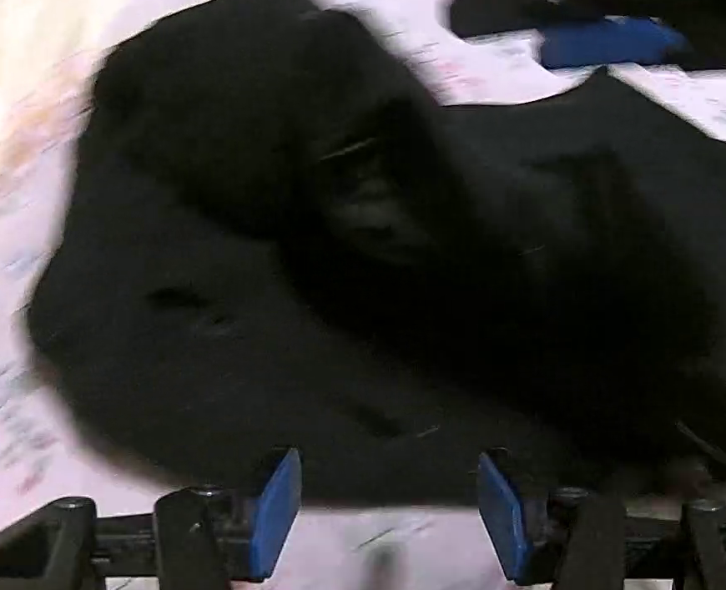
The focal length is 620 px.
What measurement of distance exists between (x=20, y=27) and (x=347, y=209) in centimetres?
19.4

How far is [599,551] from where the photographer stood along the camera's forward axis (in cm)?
7.8

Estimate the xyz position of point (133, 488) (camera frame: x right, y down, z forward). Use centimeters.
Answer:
(-7.6, 6.3, 18.7)

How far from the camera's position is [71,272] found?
211 mm

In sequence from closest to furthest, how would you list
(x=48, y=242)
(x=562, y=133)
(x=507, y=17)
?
(x=507, y=17) → (x=48, y=242) → (x=562, y=133)

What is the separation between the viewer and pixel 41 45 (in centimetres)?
25.0

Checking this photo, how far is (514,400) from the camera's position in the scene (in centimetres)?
22.6

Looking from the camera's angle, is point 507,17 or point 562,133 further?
point 562,133

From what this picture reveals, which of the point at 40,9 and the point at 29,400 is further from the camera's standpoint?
the point at 40,9

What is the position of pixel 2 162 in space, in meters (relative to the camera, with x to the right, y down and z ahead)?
(-0.146, -0.054, 0.217)

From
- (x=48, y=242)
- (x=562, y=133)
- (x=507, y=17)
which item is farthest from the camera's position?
(x=562, y=133)

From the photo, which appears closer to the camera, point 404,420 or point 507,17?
point 507,17

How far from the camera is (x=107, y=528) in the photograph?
0.294ft

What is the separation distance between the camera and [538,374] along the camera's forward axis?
0.23m

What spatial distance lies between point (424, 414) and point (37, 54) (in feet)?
0.77

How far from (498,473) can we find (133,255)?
0.16 metres

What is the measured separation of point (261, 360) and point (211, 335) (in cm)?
2.0

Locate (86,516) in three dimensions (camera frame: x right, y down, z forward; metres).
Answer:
(-0.044, 0.035, 0.087)

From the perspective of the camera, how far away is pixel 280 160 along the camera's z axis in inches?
8.97

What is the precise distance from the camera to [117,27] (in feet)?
0.89

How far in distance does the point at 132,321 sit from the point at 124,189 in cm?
5.6

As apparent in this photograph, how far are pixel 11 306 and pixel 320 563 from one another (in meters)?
0.14

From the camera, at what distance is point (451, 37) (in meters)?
0.34
